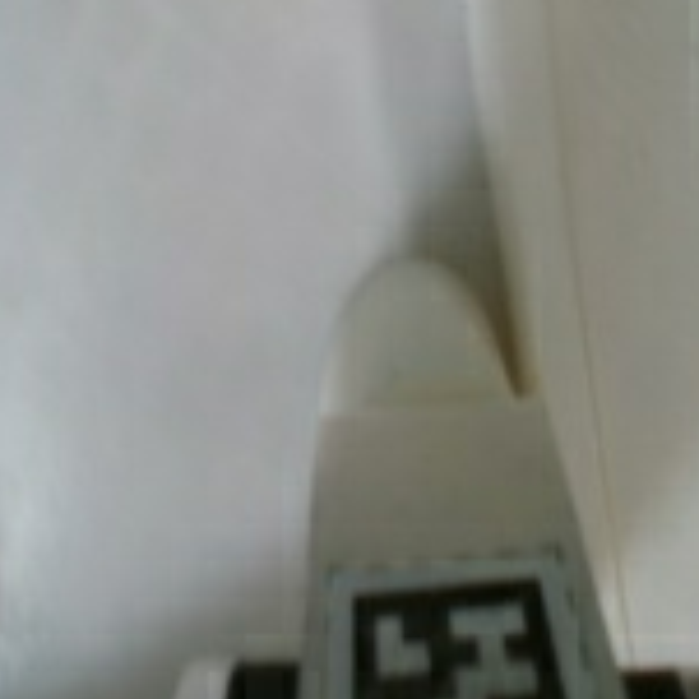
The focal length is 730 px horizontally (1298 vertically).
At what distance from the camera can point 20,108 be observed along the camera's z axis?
11.9 centimetres

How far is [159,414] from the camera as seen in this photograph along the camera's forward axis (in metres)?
0.13

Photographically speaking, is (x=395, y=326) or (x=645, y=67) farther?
(x=395, y=326)

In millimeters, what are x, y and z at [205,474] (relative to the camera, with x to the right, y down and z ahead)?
(-26, 13, 134)

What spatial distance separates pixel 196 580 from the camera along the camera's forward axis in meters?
0.14

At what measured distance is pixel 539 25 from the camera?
9.2cm

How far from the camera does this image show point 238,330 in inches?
5.02

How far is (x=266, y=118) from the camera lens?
4.71 inches

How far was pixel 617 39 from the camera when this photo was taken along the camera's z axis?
0.09 m

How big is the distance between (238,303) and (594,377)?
0.06 m

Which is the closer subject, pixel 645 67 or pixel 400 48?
pixel 645 67

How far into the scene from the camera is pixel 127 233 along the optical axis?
0.12 metres

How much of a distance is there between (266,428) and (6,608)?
0.05 m

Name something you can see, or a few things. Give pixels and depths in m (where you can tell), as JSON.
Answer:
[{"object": "leg", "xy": [451, 562]}, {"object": "panel", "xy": [108, 238], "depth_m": 0.124}]

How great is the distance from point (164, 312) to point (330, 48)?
3.8cm

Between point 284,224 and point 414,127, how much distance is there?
2.4cm

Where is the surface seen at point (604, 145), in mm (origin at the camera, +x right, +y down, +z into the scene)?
(34, -15, 95)
